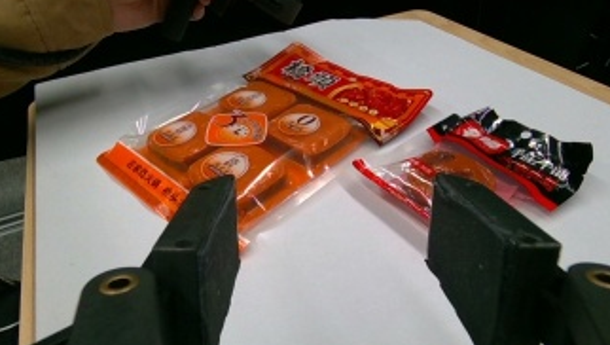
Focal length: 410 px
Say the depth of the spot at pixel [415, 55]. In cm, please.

Maybe 50.0 cm.

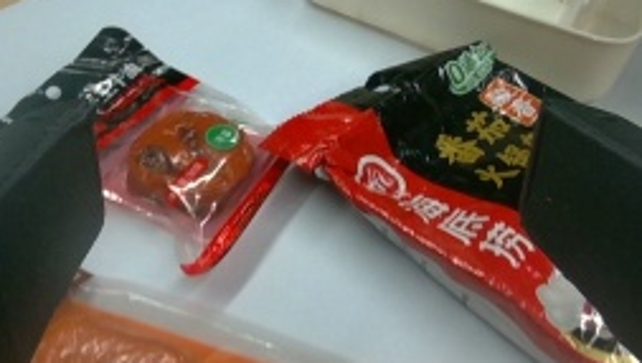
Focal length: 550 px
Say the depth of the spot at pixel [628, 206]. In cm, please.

Maybe 8.2 cm.

